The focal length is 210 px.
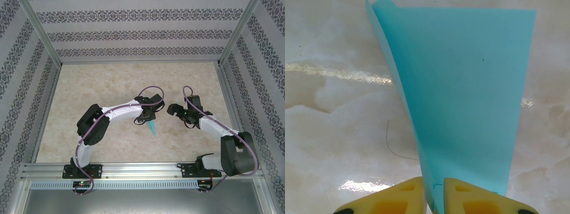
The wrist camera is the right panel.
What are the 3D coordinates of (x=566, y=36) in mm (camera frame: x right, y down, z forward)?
(80, -41, 119)

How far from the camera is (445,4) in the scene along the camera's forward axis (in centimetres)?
11.4

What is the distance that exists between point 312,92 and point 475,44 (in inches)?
3.67

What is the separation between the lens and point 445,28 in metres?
0.115

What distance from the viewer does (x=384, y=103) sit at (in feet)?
0.394

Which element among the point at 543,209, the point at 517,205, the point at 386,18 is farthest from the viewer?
the point at 543,209

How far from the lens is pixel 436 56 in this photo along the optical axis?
11.8 centimetres

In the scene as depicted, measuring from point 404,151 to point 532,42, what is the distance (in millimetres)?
97

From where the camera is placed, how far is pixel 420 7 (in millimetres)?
113

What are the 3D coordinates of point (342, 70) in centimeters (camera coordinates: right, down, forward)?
(-4.6, -2.0, 11.7)

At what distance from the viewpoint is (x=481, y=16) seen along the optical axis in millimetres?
115

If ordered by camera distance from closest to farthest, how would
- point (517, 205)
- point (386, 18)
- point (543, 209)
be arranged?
point (517, 205) → point (386, 18) → point (543, 209)

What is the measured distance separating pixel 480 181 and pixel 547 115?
0.057 metres

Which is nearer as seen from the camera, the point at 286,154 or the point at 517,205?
the point at 517,205

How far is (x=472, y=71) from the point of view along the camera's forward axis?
120mm

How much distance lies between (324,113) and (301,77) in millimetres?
22

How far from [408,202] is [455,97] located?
0.223 ft

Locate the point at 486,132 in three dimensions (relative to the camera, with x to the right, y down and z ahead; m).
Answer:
(0.035, 0.015, 0.126)

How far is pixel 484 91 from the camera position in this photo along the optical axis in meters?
0.122

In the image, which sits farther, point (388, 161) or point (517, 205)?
point (388, 161)

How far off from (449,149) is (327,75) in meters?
0.080

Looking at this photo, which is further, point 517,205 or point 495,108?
point 495,108

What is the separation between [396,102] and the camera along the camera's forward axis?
12.0 cm
